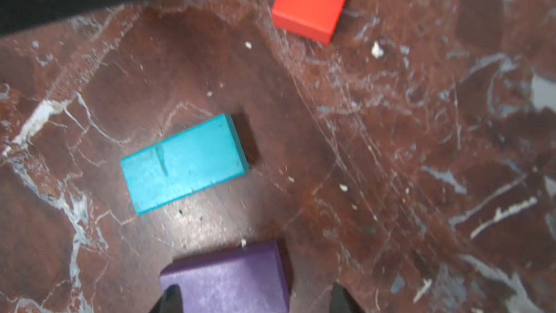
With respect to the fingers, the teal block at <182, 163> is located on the left.
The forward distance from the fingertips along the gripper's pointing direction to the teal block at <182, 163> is 0.054 m.
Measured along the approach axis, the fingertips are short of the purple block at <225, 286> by 0.026 m.
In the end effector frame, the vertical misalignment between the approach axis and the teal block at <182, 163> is 0.017 m up.
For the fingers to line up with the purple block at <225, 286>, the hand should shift 0.015 m left.
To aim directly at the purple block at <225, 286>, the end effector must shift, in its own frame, down.
